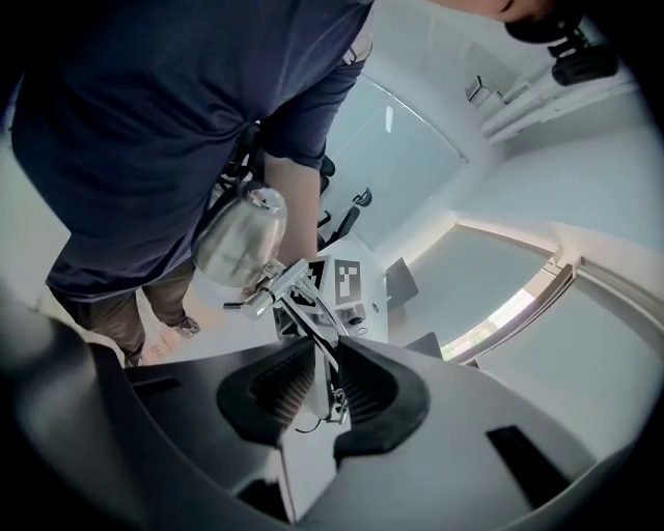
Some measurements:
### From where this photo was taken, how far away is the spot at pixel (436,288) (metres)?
1.059 metres.

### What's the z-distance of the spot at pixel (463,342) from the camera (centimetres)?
60.8 centimetres.

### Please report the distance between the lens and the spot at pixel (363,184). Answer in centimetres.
173.2 centimetres.

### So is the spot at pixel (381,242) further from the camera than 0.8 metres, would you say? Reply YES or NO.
YES.

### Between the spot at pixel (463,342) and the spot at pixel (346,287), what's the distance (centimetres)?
87.8 centimetres.

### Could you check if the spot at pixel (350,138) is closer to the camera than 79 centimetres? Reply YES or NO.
NO.

